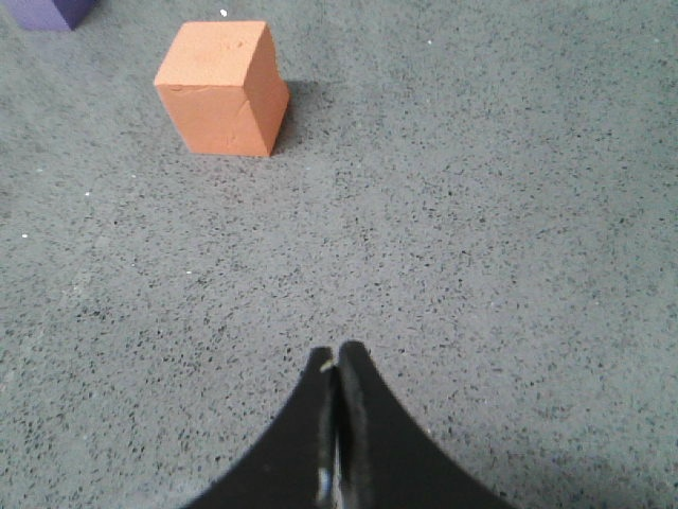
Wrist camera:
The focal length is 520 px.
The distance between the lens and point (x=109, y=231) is 34.8 cm.
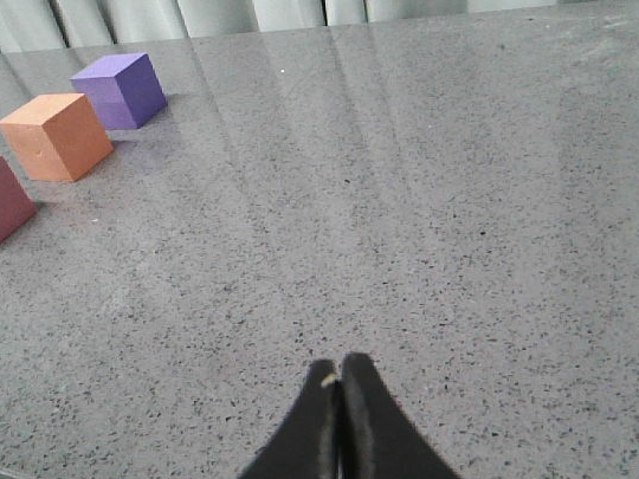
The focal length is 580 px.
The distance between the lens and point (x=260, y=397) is 29.9 cm.
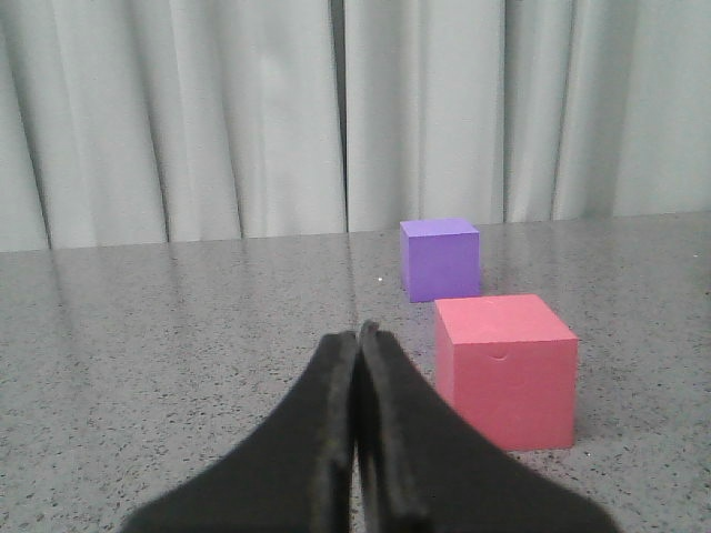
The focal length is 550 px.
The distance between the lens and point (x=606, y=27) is 67.1 cm.
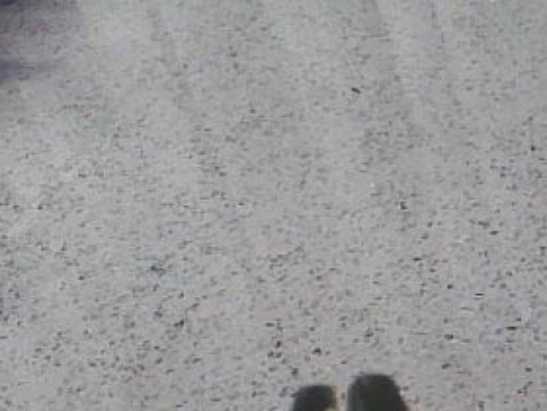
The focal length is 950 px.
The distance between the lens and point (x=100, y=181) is 44.4 cm.
